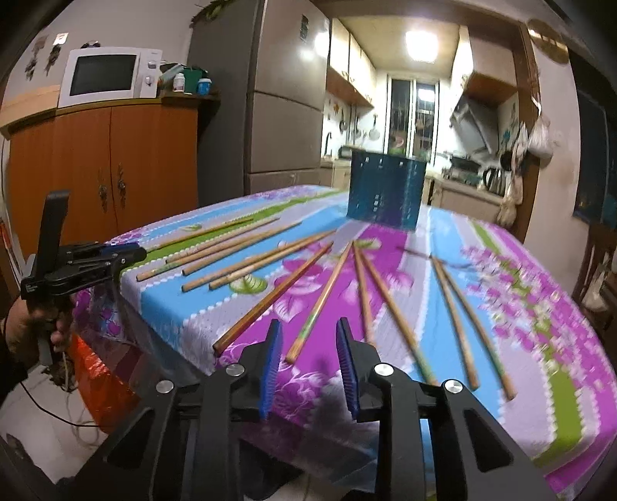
Question: Is the spot at pixel 458,364 or is the spot at pixel 445,310 the farther one from the camera?
Answer: spot at pixel 445,310

Question: How far off is the spot at pixel 208,98 from whoever took this picture, in centimetres?
Answer: 76.6

Question: Is it the spot at pixel 260,142 or the spot at pixel 397,370 that's farther from the camera?
Answer: spot at pixel 260,142

Question: What's the distance to the spot at pixel 352,342 from the camera position, in centimetres?
Answer: 9.7

Question: how about the spot at pixel 377,269, is it farther than 61 cm from the camera
Answer: no

Question: Give me the direct distance from the spot at pixel 445,310 to the spot at pixel 458,364. (in centimetres)
Answer: 7.0

Question: The spot at pixel 208,98 and the spot at pixel 377,269: distance, in centimetres?
Answer: 99.7

